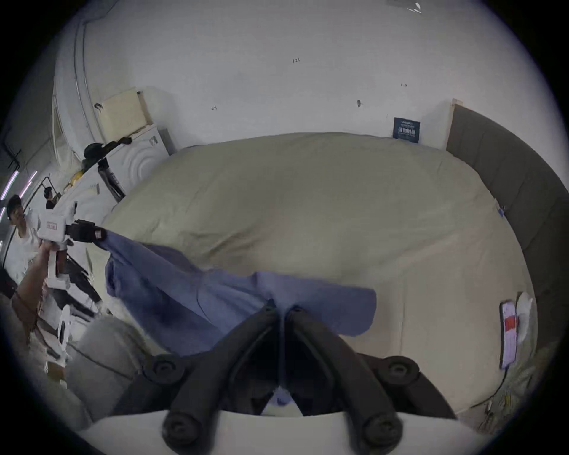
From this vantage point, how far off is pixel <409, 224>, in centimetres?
32.3 centimetres.
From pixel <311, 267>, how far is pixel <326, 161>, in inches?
17.0 inches.
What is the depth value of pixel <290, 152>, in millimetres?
685 millimetres.
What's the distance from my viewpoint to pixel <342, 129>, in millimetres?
874 millimetres.
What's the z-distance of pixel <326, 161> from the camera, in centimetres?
57.7 centimetres.
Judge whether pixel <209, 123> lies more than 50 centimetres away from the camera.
Yes.
